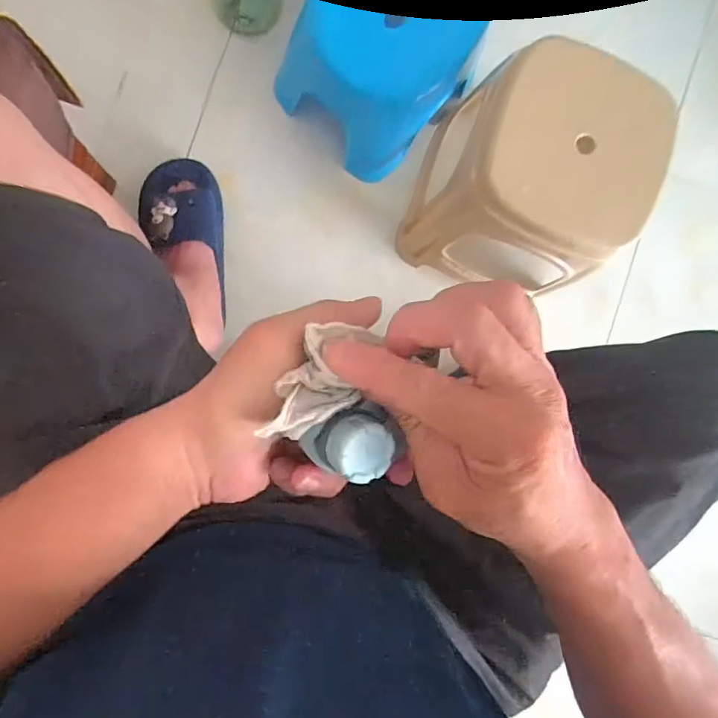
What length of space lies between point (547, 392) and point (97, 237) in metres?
0.309

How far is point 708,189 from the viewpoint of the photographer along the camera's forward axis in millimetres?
1105

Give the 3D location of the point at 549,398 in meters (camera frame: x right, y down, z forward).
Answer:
(0.086, 0.018, 0.228)

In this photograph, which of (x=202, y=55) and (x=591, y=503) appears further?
(x=202, y=55)

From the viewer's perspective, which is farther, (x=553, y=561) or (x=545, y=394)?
(x=553, y=561)

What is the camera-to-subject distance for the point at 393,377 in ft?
0.748

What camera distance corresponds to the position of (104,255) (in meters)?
0.356

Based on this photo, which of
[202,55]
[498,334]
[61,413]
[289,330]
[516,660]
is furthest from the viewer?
[202,55]

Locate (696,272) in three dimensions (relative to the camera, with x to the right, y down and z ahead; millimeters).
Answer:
(708, -180, 1062)

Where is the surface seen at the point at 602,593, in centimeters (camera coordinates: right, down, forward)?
(12.5, 12.0, 26.0)

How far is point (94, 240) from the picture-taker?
349 mm

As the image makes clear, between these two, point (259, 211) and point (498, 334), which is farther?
point (259, 211)

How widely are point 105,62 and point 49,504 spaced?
0.811 m

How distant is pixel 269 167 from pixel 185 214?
168 millimetres

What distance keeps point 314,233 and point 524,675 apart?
0.659 meters

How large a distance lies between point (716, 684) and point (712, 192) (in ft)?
3.728

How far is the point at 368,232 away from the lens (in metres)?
0.839

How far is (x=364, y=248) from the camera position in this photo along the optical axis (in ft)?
2.764

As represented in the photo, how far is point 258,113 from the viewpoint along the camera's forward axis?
82.1cm

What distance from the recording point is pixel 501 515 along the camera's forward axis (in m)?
0.238

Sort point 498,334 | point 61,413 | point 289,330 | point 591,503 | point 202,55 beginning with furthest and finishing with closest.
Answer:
point 202,55, point 61,413, point 591,503, point 289,330, point 498,334

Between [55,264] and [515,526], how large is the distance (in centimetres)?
32.3

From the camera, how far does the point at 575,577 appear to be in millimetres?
261
